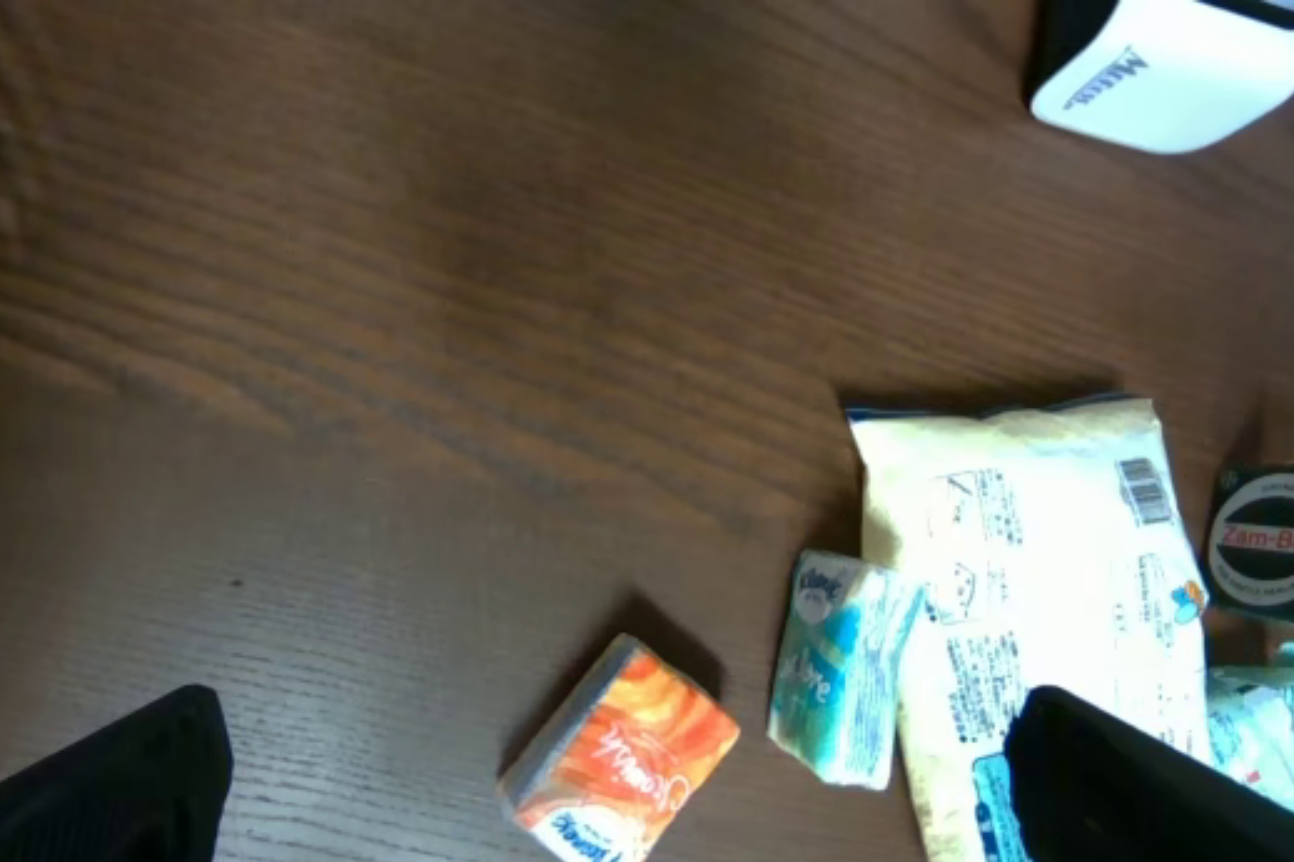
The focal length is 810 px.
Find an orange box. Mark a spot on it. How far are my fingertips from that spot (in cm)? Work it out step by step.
Where the fingertips would meet: pixel (604, 736), depth ≈ 9.5 cm
Orange box: pixel (637, 738), depth ≈ 27.5 cm
Ahead = object depth − fingertip depth = 27.5 − 9.5 = 18.0 cm
Right of the fingertips ≈ 0.9 cm
Down from the fingertips ≈ 6.5 cm
Distance = √(ahead² + right² + down²) = √(18.0² + 0.9² + 6.5²) = 19.2 cm
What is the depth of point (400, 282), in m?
0.291
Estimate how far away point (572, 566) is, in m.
0.303
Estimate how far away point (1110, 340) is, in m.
0.348
